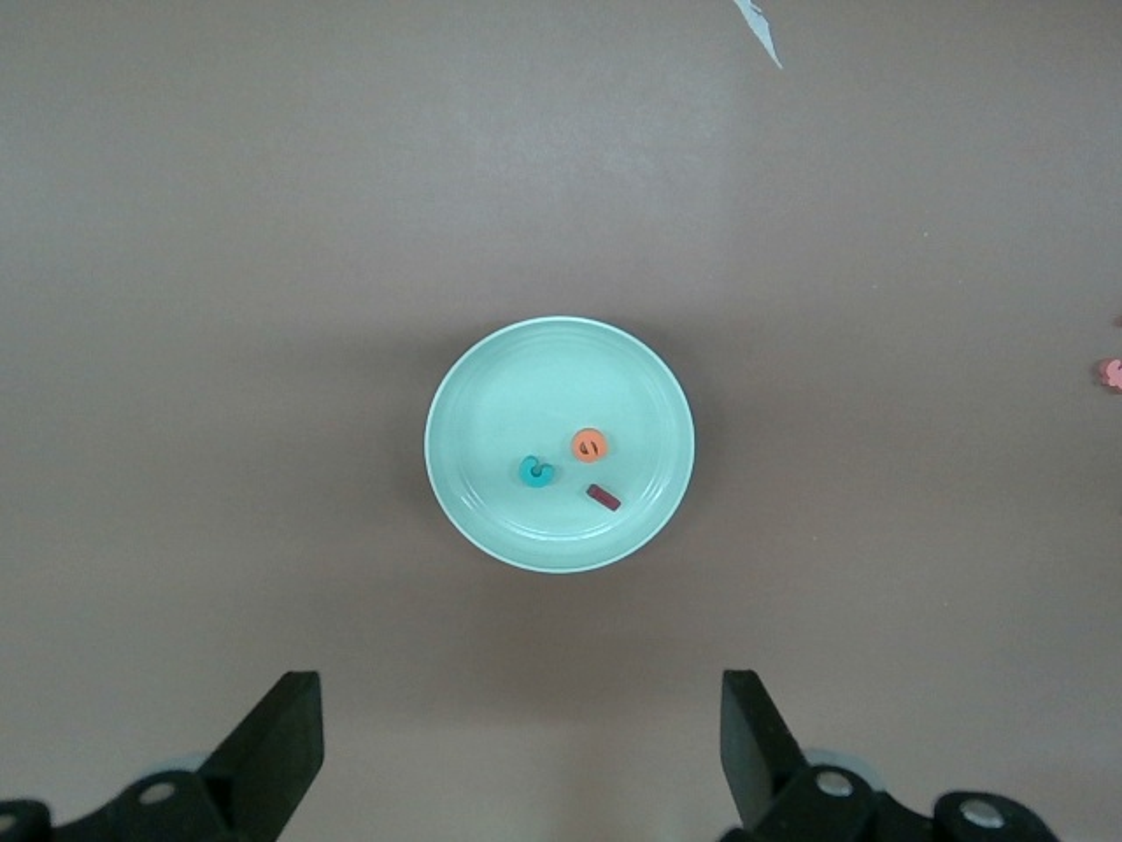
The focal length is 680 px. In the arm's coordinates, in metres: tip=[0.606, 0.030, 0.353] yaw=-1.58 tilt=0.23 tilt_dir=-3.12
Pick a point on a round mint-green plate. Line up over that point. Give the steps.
Round mint-green plate: at (539, 381)
Spot straight below the gripper: (547, 364)
Offset right in the picture ≈ -0.007 m
Offset up in the picture ≈ -0.012 m
Picture right, in the arm's axes = (cos(yaw), sin(yaw)) = (cos(-1.58), sin(-1.58)) = (-0.009, -1.000)
Picture up, in the arm's axes = (-sin(yaw), cos(yaw)) = (1.000, -0.009)
Move = offset right · picture right + offset up · picture up = -0.007 · (-0.009, -1.000) + (-0.012) · (1.000, -0.009) = (-0.012, 0.007) m
New position = tip + move = (0.606, 0.030) + (-0.012, 0.007) = (0.594, 0.037) m
Length of the move = √((-0.012)² + 0.007²) = 0.014 m
Already lined up (within 0.02 m)? 0.014 < 0.02, so yes
